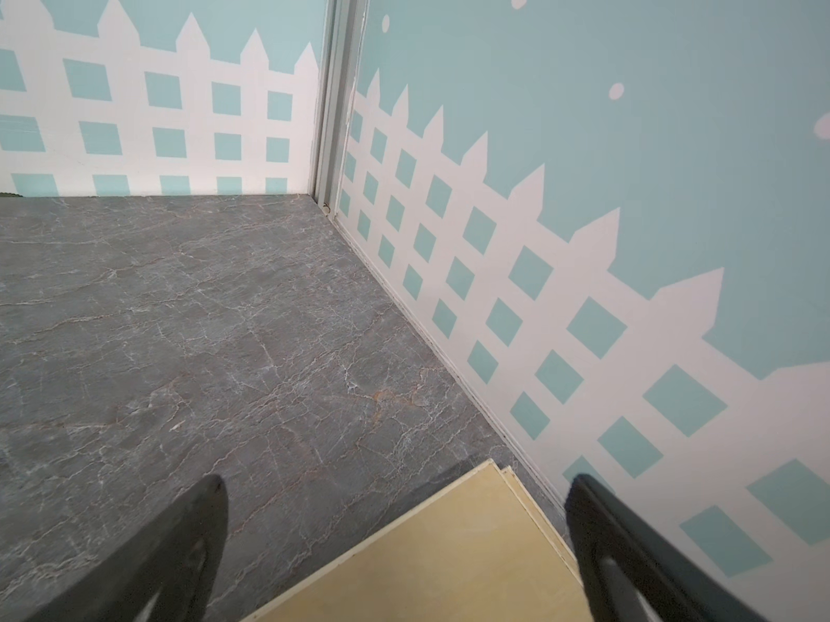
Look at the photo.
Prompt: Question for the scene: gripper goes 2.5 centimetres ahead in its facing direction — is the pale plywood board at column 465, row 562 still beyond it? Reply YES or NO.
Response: YES

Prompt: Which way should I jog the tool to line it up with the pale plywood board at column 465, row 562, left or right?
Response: right

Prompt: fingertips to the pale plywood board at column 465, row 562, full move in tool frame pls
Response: right: 3.7 centimetres; down: 12.5 centimetres; forward: 5.6 centimetres

